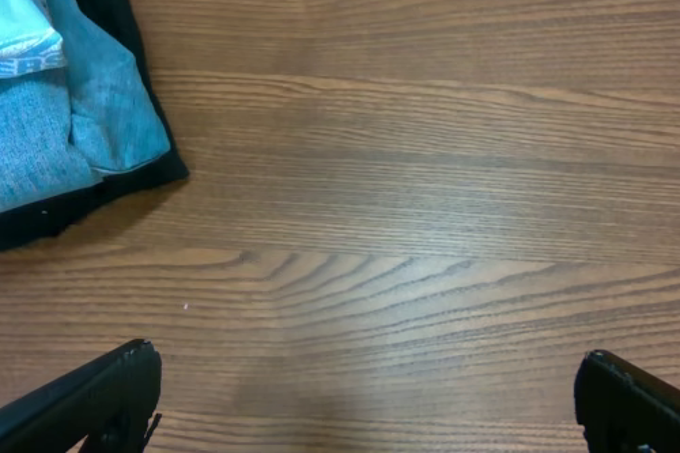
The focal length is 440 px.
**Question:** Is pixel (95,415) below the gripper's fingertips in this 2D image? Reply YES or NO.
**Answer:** YES

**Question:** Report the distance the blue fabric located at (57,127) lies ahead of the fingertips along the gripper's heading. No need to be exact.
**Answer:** approximately 17 centimeters

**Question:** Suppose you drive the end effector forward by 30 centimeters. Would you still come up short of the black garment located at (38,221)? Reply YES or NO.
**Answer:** NO

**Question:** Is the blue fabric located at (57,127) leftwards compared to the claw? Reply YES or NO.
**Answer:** YES

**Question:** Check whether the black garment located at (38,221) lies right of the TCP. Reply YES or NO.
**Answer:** NO

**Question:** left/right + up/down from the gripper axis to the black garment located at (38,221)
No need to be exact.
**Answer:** 25 centimeters left, 8 centimeters down

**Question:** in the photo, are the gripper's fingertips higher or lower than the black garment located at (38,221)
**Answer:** lower

